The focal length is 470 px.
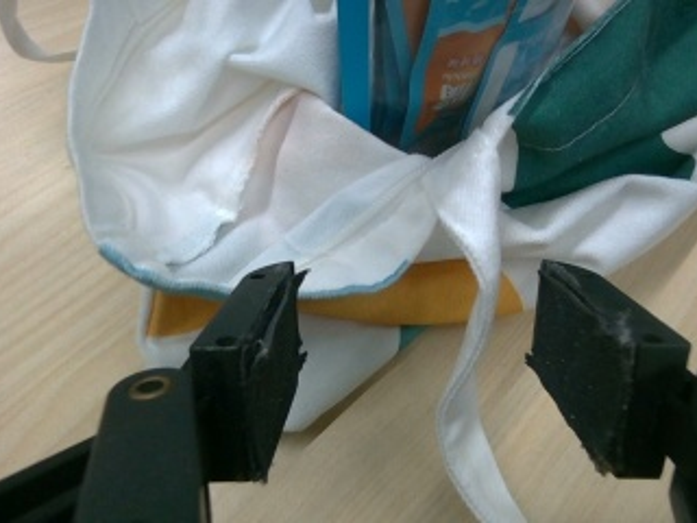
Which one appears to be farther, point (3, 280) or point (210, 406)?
point (3, 280)

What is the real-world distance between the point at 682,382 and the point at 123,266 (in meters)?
0.133

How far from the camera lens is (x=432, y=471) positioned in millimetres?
165

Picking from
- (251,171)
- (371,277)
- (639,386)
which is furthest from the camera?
(251,171)

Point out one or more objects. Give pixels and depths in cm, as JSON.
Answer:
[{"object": "white strap", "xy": [471, 360], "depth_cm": 12.9}]

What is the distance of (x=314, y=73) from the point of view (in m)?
0.171

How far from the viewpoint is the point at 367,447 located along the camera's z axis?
0.170 meters

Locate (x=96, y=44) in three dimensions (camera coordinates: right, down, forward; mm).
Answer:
(-83, -72, 162)

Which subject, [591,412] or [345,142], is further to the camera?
[345,142]

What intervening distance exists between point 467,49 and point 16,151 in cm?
23.6

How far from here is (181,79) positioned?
18.0cm

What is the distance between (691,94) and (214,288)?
0.581ft

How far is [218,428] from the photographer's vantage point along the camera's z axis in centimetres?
7.3

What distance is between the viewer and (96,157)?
6.62 inches

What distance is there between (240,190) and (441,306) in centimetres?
8.6

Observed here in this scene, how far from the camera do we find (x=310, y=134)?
174 millimetres

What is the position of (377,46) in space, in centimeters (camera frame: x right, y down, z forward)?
(1.0, -7.0, 15.4)

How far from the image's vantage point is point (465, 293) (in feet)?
0.578
